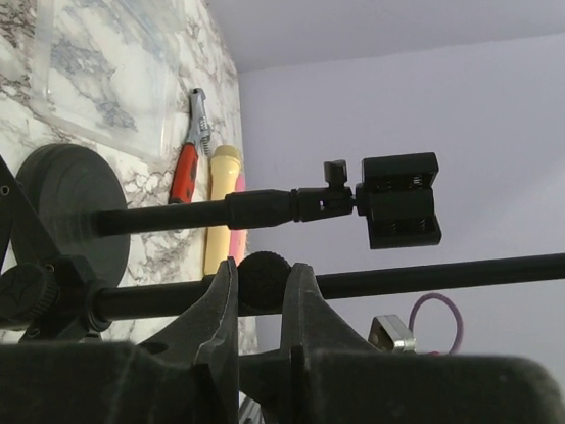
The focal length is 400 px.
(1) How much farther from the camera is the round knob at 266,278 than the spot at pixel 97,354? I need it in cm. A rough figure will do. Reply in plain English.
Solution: With the spot at pixel 97,354 set to zero depth, the round knob at 266,278 sits at 9 centimetres.
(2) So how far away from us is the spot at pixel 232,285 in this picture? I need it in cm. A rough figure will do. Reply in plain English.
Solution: The distance from the camera to the spot at pixel 232,285 is 11 centimetres.
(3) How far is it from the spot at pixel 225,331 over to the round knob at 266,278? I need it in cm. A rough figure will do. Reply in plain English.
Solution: The real-world distance between the spot at pixel 225,331 and the round knob at 266,278 is approximately 4 centimetres.
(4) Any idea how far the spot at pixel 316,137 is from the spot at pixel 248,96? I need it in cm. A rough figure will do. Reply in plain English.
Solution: The spot at pixel 248,96 lies at a distance from the spot at pixel 316,137 of about 20 centimetres.
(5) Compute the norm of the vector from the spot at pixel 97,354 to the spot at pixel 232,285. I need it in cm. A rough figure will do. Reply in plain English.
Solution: The spot at pixel 97,354 and the spot at pixel 232,285 sit about 8 centimetres from each other.
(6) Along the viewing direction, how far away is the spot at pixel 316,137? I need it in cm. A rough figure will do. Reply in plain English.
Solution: In this image, the depth of the spot at pixel 316,137 is roughly 98 centimetres.
